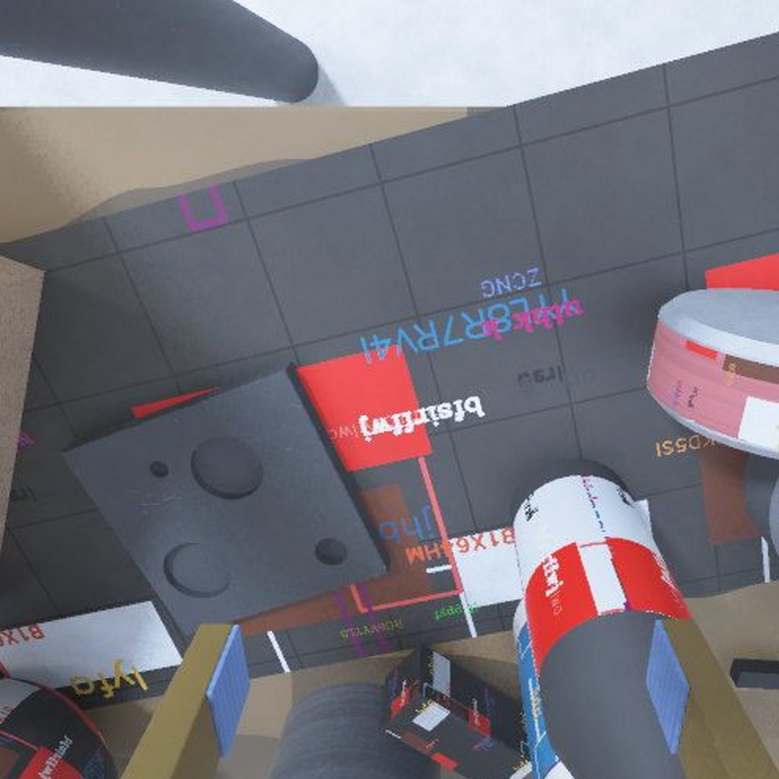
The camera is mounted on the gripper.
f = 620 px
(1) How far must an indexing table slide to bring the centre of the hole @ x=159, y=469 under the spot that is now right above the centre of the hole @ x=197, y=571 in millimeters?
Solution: about 55 mm
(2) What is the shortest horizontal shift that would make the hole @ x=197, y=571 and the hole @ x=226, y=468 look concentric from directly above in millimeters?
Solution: about 59 mm
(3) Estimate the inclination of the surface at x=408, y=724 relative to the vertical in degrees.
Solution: about 90°
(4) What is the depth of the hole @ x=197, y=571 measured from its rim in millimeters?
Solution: about 4 mm
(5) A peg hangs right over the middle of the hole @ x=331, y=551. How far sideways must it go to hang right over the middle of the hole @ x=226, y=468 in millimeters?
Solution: about 61 mm
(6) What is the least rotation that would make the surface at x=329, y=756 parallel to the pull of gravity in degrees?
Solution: about 1°
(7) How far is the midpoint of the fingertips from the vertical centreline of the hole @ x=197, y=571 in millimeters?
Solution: about 142 mm
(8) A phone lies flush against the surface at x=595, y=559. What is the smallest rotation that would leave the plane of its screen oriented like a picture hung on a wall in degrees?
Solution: about 0°
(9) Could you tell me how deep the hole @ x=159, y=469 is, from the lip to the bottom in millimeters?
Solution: about 4 mm
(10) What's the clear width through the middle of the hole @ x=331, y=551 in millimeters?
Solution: about 15 mm
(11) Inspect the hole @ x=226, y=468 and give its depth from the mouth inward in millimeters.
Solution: about 5 mm
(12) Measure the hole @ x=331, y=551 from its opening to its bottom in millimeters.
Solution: about 6 mm
